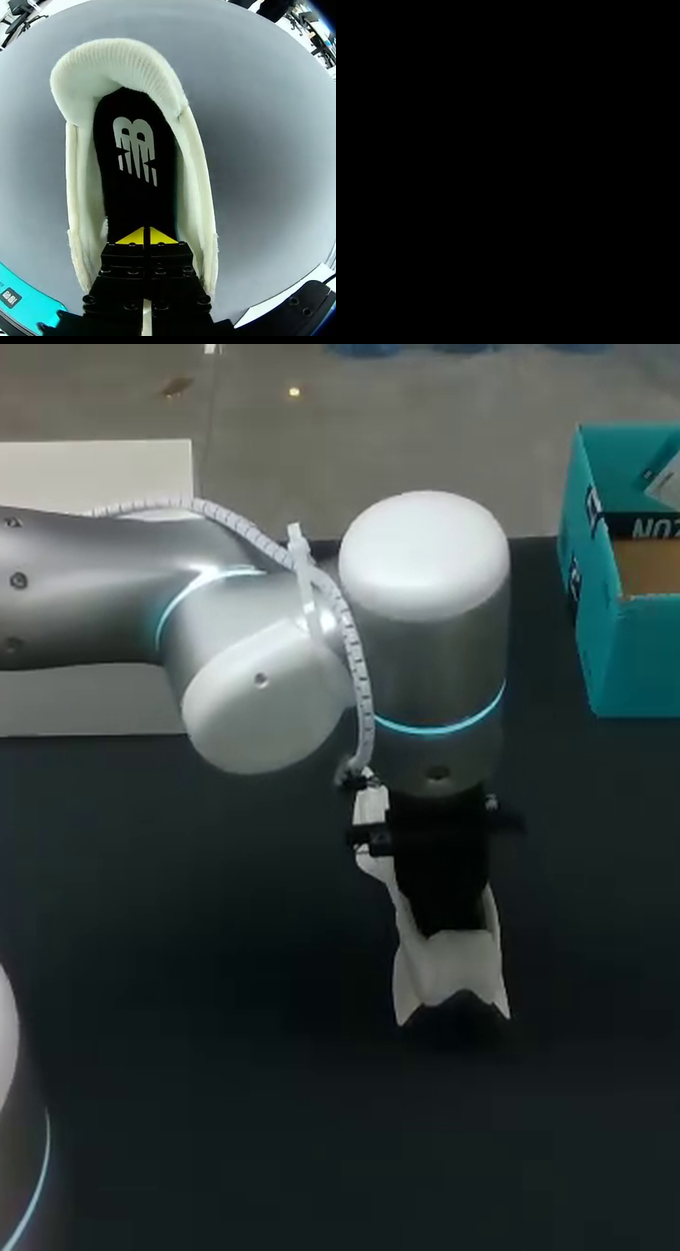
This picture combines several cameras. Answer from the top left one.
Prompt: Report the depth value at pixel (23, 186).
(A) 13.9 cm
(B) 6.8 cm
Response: (A) 13.9 cm

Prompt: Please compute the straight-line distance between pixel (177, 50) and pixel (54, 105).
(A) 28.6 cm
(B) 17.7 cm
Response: (B) 17.7 cm

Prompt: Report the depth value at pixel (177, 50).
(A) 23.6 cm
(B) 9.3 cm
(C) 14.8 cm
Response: (C) 14.8 cm

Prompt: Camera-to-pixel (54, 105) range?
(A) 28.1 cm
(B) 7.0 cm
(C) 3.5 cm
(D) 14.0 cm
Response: (D) 14.0 cm

